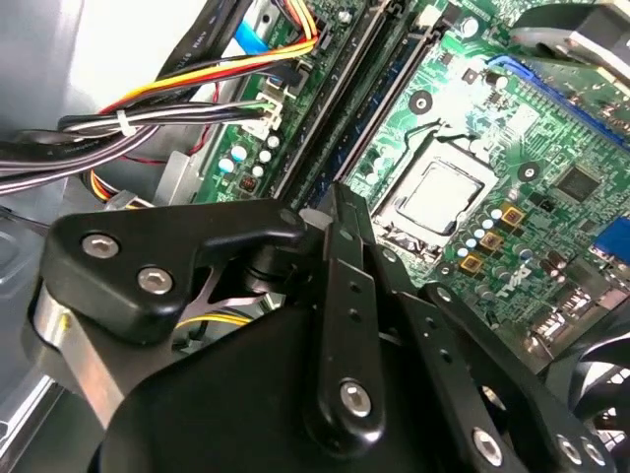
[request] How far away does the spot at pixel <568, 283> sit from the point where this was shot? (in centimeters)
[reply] 25.2cm
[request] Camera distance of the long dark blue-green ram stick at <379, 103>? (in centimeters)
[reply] 18.7cm
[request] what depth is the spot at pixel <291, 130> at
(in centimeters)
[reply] 19.6cm
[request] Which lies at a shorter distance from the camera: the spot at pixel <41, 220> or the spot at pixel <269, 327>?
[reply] the spot at pixel <269, 327>
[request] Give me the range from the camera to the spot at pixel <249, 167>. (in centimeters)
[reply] 20.7cm
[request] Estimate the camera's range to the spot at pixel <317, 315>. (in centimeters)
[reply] 8.3cm
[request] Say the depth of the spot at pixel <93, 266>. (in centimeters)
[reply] 6.8cm
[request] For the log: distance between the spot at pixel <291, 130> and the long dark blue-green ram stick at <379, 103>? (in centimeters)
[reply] 4.5cm
